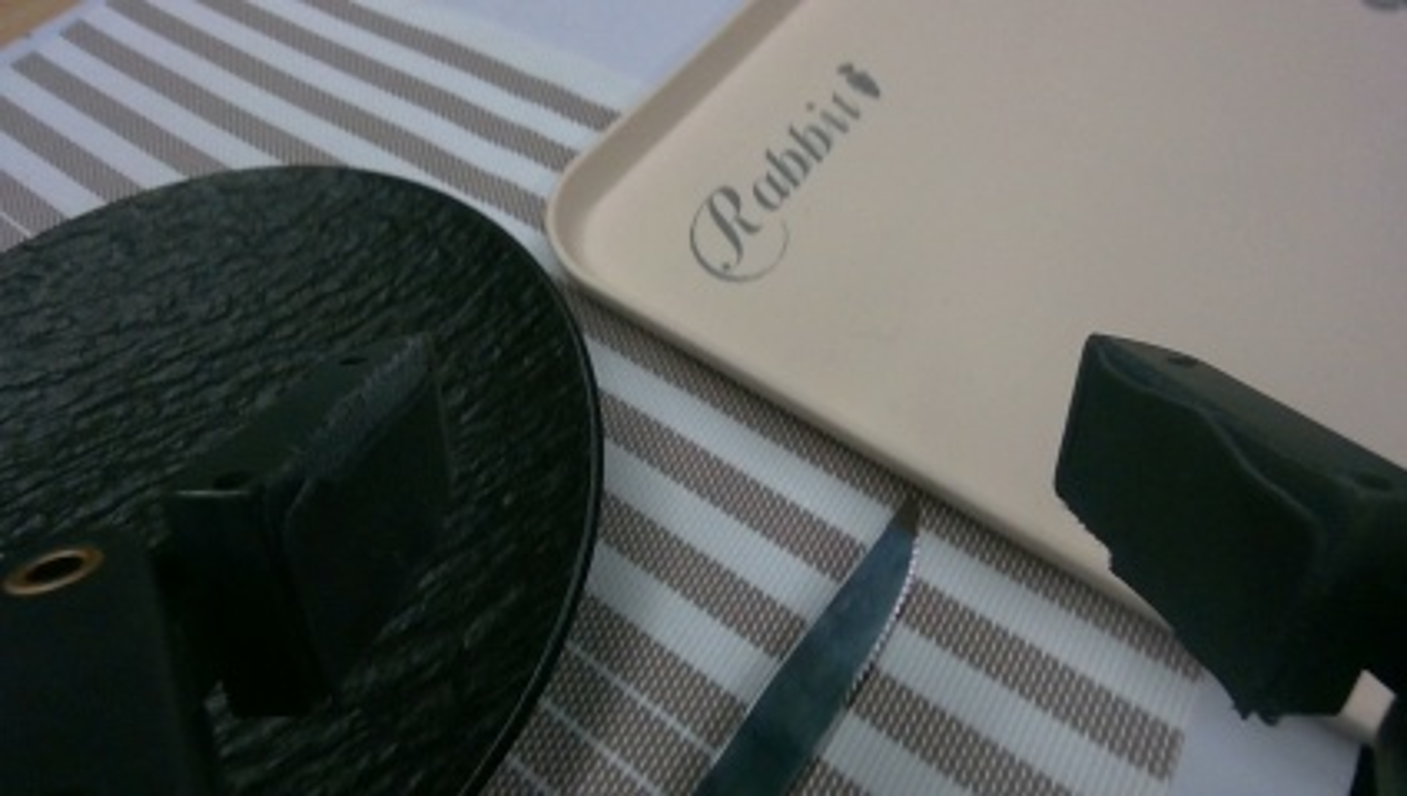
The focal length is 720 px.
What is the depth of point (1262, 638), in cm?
6.9
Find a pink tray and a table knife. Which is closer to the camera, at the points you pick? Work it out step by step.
Pink tray: at (1063, 217), depth: about 21.3 cm
Table knife: at (824, 661), depth: about 15.8 cm
Comparison: 15.8 < 21.3
Answer: table knife
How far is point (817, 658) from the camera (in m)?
0.158
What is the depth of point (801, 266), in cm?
20.9
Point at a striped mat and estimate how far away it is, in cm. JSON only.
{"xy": [997, 664], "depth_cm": 15.5}
